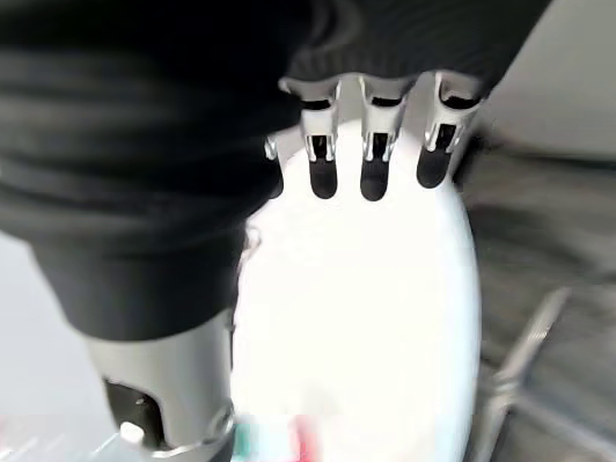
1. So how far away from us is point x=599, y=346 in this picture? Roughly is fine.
About 23in from the camera.
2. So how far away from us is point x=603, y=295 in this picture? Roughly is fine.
About 24in from the camera.
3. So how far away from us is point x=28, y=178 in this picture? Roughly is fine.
About 2in from the camera.
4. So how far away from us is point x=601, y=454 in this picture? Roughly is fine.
About 20in from the camera.
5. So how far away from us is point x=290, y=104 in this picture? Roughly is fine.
About 3in from the camera.
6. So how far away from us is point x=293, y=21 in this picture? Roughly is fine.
About 2in from the camera.
